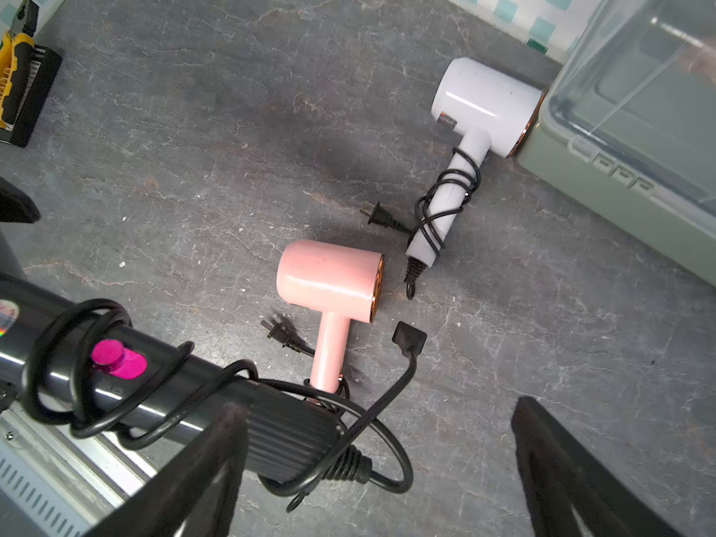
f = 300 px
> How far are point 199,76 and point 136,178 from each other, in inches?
6.5 in
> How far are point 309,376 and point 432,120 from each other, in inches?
13.9 in
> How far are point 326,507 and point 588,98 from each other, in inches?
18.8 in
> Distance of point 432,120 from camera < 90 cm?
Yes
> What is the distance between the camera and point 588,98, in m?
0.246 m
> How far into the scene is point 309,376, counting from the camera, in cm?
38.2 cm
